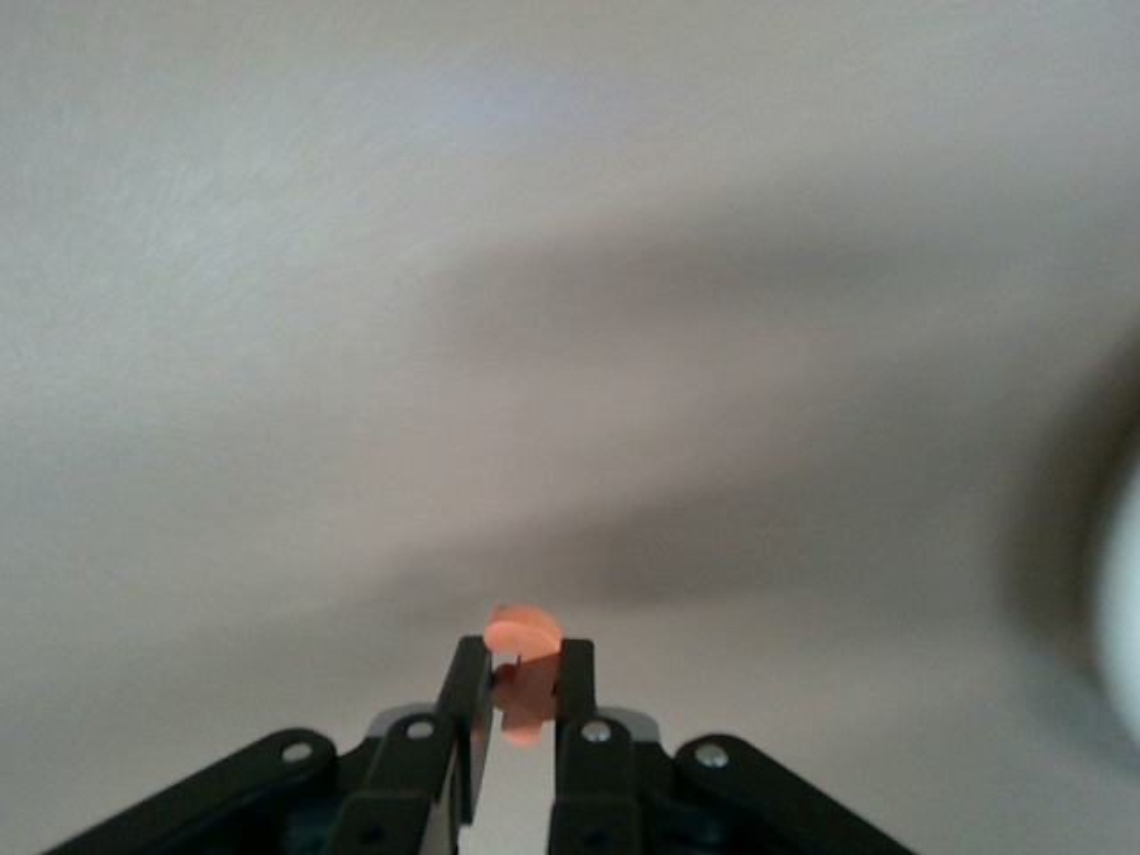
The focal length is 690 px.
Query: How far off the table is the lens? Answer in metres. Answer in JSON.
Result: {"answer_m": 0.193}
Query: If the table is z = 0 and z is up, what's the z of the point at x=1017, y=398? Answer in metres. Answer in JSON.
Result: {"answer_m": 0.000}
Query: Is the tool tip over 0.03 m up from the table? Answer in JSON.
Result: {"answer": true}
